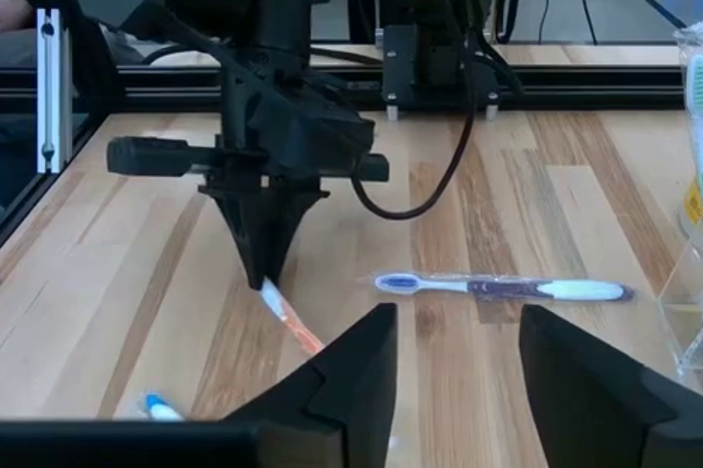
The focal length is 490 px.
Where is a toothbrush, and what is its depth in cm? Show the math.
Position in the image: (401, 282)
Edge pixels: (374, 282), (632, 293)
Size in the image = sqrt((632 - 374)**2 + (293 - 282)**2) = 258 px
Real size ~ 18.7 cm
Depth = focal length * real size / size in the image = 490 * 18.7 / 258 = 35.5 cm
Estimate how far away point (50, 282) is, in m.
0.352
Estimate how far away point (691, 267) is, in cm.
37.5
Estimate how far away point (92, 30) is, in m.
0.473
